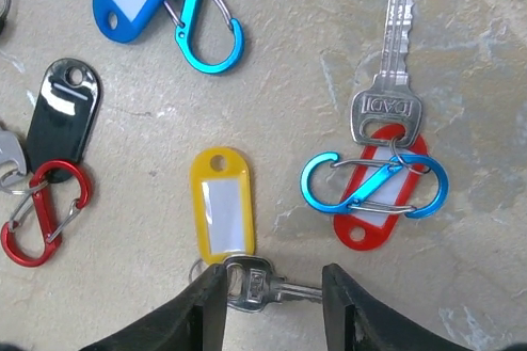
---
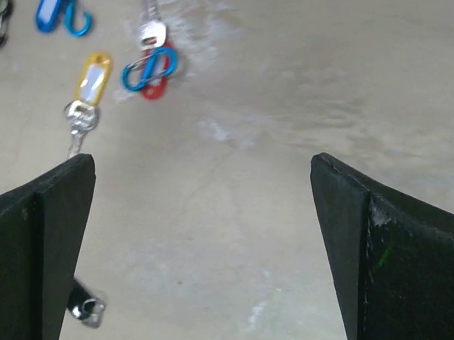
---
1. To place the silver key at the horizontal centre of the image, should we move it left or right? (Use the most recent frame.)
right
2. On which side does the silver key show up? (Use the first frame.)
right
